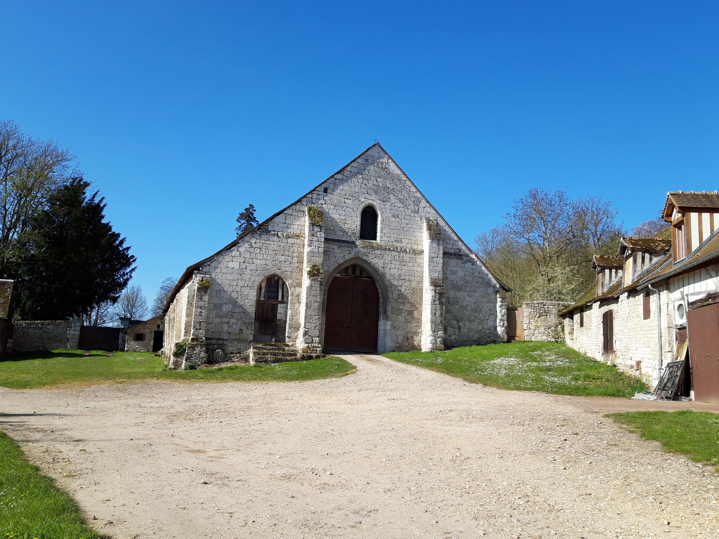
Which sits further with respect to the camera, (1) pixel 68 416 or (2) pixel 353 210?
(2) pixel 353 210

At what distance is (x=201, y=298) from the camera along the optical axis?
717 inches

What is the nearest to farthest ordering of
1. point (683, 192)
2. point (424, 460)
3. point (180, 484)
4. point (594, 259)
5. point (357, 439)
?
point (180, 484)
point (424, 460)
point (357, 439)
point (683, 192)
point (594, 259)

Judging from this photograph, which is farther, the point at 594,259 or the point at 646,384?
the point at 594,259

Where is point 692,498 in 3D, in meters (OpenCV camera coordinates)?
(3.06, 2.10, 4.92)

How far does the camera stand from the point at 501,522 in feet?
15.0

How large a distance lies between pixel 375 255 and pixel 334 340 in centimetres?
371

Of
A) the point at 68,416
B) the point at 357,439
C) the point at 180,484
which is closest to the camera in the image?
the point at 180,484

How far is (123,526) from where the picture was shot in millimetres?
4186

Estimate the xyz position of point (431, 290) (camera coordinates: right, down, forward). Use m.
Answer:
(2.81, 0.83, 20.86)

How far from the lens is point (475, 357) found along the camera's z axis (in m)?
18.3

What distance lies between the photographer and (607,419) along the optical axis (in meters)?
8.46

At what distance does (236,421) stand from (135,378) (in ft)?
25.6

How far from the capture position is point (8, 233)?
31574 mm

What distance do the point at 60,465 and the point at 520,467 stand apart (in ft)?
16.9

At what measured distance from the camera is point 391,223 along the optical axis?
21.6m

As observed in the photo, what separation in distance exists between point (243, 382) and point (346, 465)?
365 inches

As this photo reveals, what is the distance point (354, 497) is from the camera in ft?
17.1

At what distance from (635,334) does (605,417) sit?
6.72 metres

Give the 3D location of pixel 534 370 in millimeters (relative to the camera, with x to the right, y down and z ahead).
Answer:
(5105, 2941, 15638)

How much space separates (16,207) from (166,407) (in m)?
27.1

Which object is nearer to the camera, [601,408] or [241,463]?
[241,463]

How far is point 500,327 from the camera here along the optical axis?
21901 millimetres
